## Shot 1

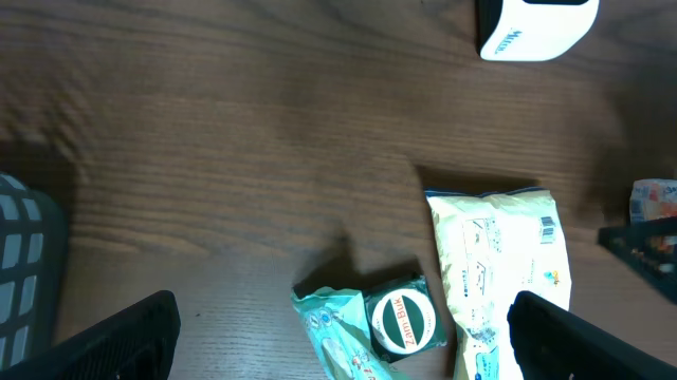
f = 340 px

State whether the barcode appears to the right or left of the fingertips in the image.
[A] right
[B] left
A

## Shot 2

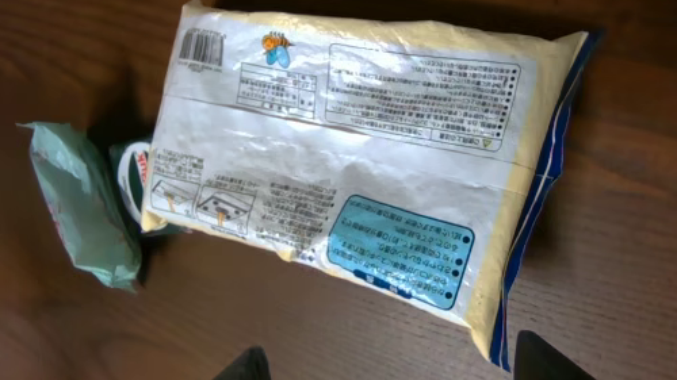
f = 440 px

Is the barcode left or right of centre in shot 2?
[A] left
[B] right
A

